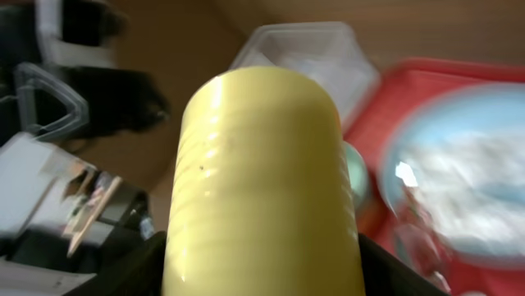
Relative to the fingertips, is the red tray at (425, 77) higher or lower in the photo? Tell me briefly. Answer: The red tray at (425, 77) is higher in the photo.
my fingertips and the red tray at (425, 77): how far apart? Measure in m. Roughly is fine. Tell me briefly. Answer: It measures 0.39m.
